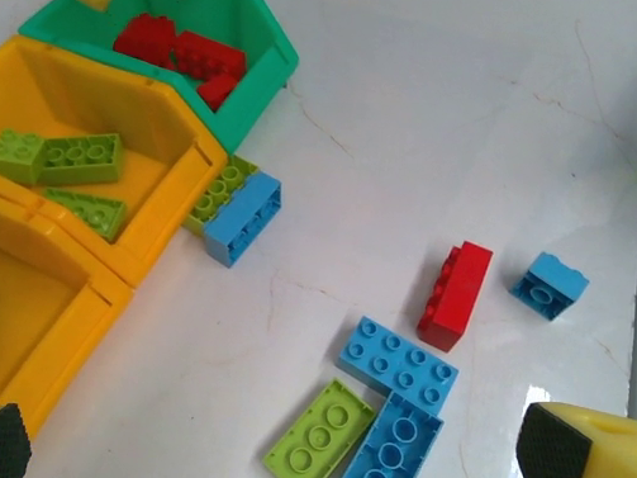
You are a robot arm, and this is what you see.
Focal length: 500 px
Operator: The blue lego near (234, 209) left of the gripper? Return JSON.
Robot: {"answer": true}
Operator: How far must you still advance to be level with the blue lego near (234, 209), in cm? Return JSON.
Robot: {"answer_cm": 24.3}
